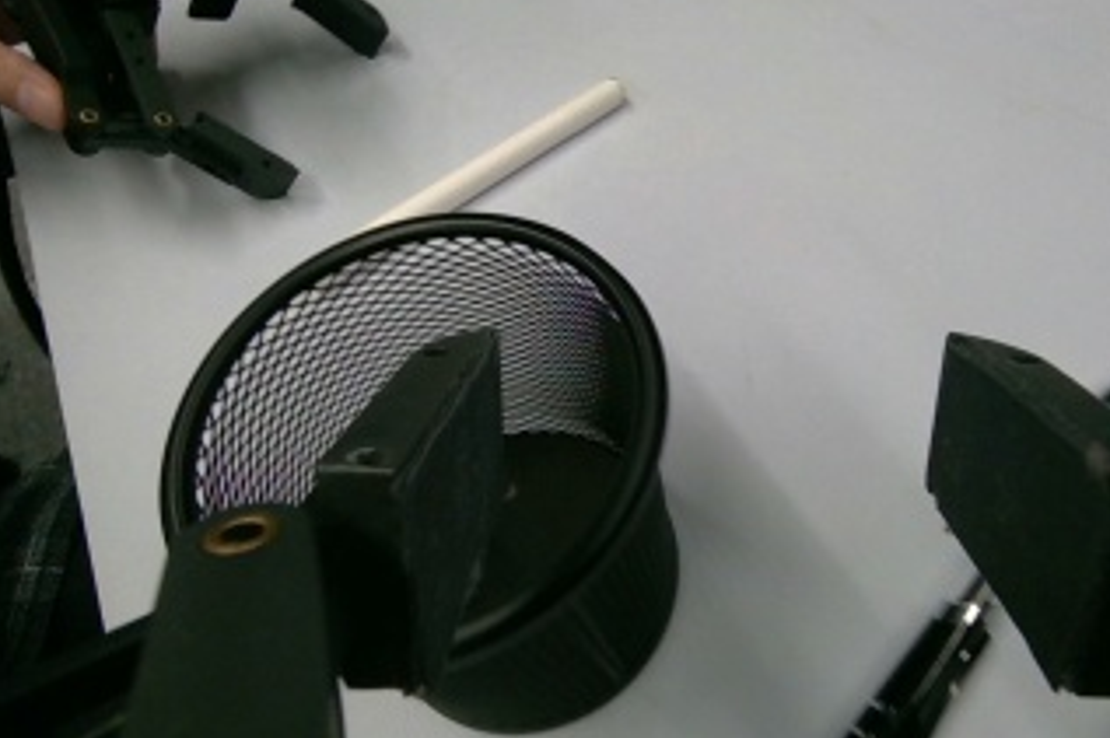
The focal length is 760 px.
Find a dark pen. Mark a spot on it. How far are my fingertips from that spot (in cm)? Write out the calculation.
Where the fingertips would meet: pixel (702, 383), depth ≈ 11.2 cm
Dark pen: pixel (926, 669), depth ≈ 18.3 cm
Ahead = object depth − fingertip depth = 18.3 − 11.2 = 7.1 cm
Right of the fingertips ≈ 6.0 cm
Down from the fingertips ≈ 7.5 cm
Total distance = √(ahead² + right² + down²) = √(7.1² + 6.0² + 7.5²) = 11.9 cm
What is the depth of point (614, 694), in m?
0.192
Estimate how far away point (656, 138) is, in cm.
31.0
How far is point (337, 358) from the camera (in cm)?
16.9
